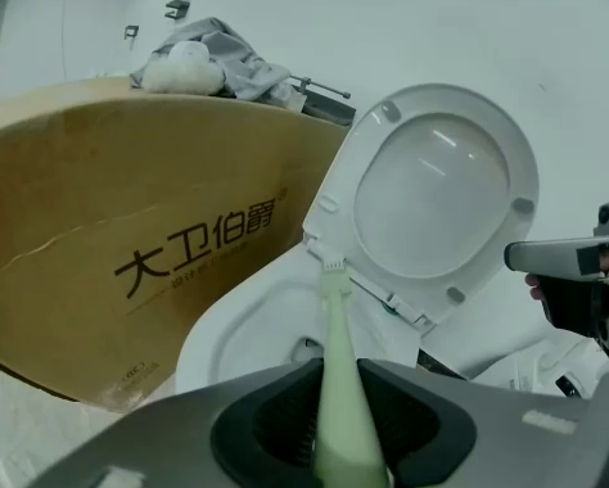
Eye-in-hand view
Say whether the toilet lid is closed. No, it's raised.
Seen from the camera, which is farther off, point (216, 191) or point (273, 278)? Point (273, 278).
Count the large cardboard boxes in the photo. One
Which of point (402, 181) and point (226, 216) is at the greater distance from the camera? Point (226, 216).
depth of the brush handle at (338, 343) 105 mm.
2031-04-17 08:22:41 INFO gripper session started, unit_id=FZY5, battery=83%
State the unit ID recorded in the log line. The unit ID is FZY5.
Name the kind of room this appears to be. A bathroom
